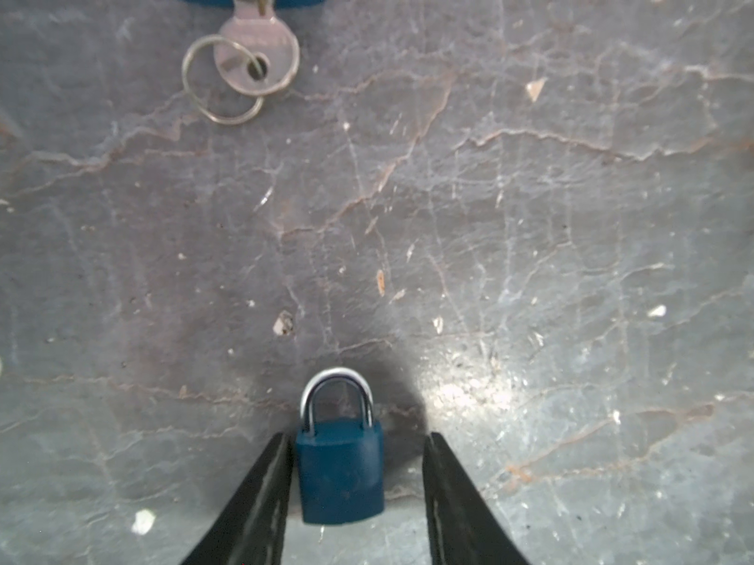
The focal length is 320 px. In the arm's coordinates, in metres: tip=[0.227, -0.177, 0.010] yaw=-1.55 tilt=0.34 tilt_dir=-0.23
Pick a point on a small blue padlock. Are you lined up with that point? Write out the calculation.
Small blue padlock: at (341, 472)
Going straight down, the gripper lands at: (352, 455)
Gap right in the picture ≈ -0.004 m
Gap up in the picture ≈ 0.000 m
Picture right, in the arm's axes = (cos(yaw), sin(yaw)) = (cos(-1.55), sin(-1.55)) = (0.021, -1.000)
Picture up, in the arm's axes = (-sin(yaw), cos(yaw)) = (1.000, 0.021)
Move = gap right × picture right + gap up × picture up = -0.004 × (0.021, -1.000) + 0.000 × (1.000, 0.021) = (0.000, 0.004) m
Target = tip + move = (0.227, -0.177) + (0.000, 0.004) = (0.227, -0.173) m
Distance to move = √(0.000² + 0.004²) = 0.004 m
Lined up (within 0.02 m)? 0.004 < 0.02, so yes
